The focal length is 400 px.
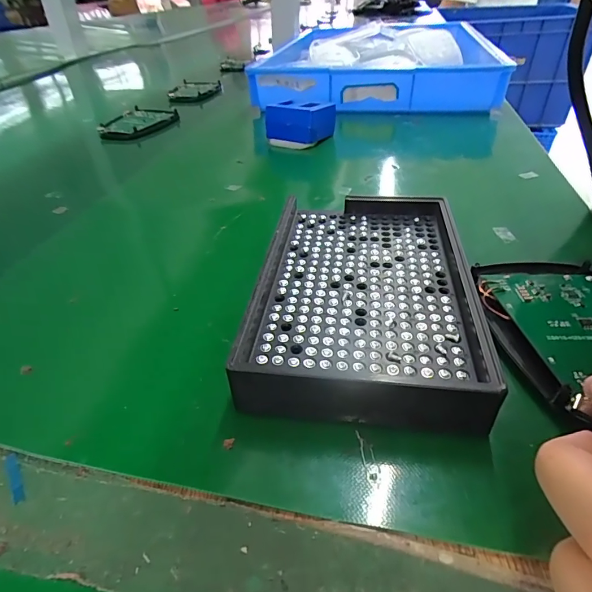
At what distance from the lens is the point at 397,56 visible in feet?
1.887

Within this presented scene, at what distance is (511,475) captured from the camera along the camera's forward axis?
0.124 metres

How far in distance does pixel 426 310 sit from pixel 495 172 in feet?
1.142

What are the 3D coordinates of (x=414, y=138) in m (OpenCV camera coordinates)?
(0.136, -0.181, 0.456)

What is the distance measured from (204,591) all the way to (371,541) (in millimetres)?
47

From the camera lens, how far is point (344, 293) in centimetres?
17.7

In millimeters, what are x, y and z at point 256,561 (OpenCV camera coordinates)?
(-11, 73, 109)

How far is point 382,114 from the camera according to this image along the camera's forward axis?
0.458m

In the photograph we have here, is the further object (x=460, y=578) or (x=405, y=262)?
(x=405, y=262)

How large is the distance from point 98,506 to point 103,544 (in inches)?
0.47

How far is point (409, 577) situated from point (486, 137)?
1.468 feet

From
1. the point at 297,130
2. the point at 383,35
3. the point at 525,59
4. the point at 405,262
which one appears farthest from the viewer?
the point at 525,59

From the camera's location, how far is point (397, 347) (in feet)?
0.494

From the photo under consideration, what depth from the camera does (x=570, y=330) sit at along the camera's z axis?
16.4 cm

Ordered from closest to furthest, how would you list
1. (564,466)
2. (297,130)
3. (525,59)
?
(564,466) < (297,130) < (525,59)

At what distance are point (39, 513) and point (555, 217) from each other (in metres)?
0.524

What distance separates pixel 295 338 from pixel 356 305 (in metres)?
0.032

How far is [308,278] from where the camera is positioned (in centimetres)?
18.9

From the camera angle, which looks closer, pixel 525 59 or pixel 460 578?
pixel 460 578

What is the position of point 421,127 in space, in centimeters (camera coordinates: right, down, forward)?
(14.5, -19.4, 45.8)

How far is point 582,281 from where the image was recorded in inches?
7.48

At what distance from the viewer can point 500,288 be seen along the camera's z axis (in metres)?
0.186

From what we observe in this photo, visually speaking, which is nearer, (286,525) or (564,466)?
(564,466)
